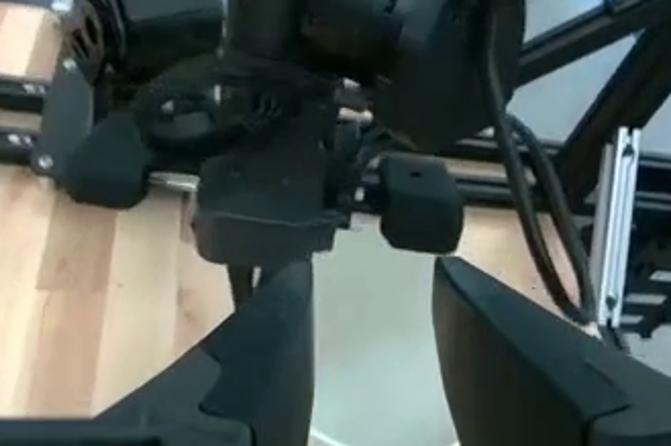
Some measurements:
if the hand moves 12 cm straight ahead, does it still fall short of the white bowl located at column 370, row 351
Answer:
yes
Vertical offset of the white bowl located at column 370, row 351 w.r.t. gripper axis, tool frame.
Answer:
down: 19.5 cm
